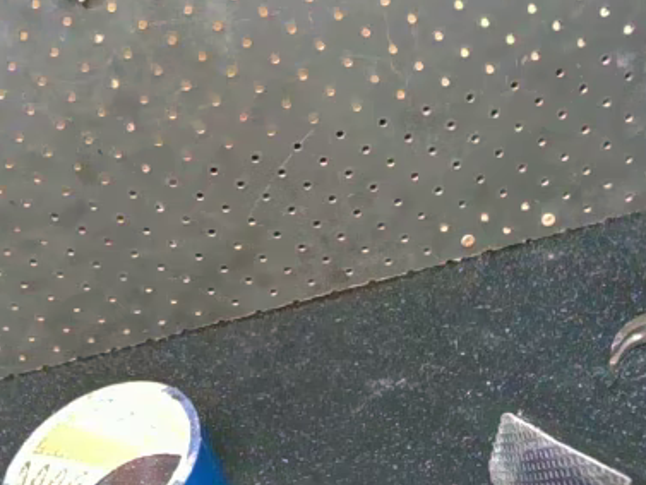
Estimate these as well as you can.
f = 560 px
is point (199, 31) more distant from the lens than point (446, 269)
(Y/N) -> N.
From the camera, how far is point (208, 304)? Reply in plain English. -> The depth of point (208, 304) is 36.9 cm.
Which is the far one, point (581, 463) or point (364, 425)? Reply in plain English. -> Checking point (581, 463) against point (364, 425), the farther from the camera turns out to be point (364, 425).
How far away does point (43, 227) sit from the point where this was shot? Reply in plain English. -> Measured from the camera, point (43, 227) is 33.2 cm away.
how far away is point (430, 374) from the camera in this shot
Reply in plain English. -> The range from the camera to point (430, 374) is 30.1 cm.
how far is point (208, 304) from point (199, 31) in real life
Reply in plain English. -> The Euclidean distance from point (199, 31) to point (208, 304) measures 17.1 cm.
